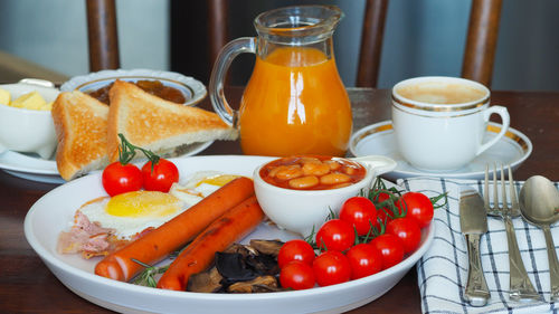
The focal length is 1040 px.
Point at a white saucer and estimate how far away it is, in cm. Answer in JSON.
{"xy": [473, 170], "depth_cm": 93.5}
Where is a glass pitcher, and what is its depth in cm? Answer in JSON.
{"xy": [289, 85], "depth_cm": 89.3}
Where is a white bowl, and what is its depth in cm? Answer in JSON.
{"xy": [135, 75], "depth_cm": 113.5}
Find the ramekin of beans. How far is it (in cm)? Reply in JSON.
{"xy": [312, 188], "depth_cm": 76.6}
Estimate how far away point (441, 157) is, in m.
0.912
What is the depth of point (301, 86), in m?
0.892
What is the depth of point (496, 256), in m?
0.760
